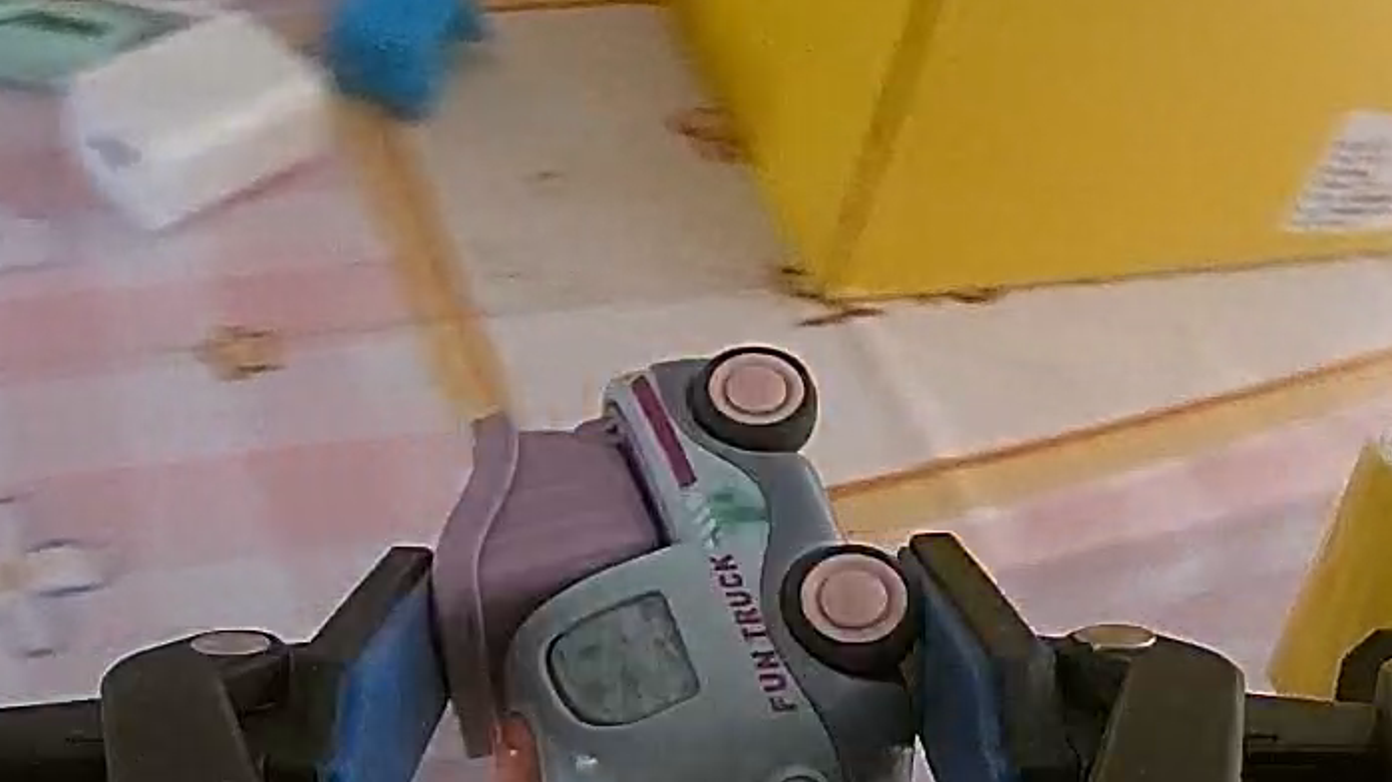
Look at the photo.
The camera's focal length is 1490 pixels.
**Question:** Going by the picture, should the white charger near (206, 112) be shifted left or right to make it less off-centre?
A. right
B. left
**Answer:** A

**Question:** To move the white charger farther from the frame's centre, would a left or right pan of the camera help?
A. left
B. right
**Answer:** B

